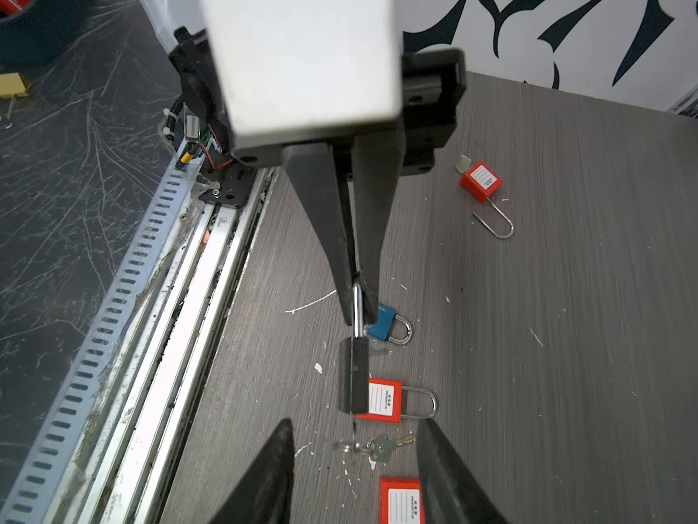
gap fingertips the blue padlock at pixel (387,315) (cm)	25.5
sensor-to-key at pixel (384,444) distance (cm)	31.3
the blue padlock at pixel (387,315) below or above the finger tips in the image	above
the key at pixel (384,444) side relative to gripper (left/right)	right
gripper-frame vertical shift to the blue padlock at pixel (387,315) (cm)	down: 12.0
